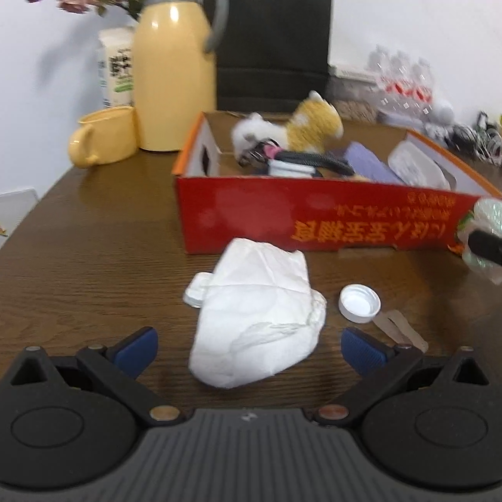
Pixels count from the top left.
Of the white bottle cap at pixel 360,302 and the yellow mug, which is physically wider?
the yellow mug
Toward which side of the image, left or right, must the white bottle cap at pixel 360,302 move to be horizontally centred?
left
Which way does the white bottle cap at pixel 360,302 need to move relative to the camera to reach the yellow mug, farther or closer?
farther
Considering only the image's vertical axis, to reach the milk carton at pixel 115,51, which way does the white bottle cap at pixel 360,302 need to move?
up
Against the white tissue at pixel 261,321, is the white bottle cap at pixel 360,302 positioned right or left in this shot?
right
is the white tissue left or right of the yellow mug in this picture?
right
